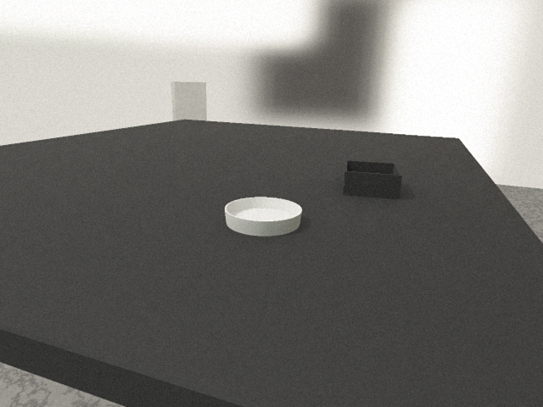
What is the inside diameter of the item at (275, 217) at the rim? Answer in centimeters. around 7.9 centimetres
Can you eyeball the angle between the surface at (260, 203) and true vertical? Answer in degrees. around 6 deg
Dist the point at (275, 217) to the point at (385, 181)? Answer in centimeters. around 17.7 centimetres
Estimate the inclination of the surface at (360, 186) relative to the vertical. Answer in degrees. around 0 deg
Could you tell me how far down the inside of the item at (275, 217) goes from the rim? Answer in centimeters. around 1.3 centimetres
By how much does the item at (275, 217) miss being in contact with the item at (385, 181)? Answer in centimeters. around 11.6 centimetres
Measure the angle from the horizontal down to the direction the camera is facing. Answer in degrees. around 17 deg
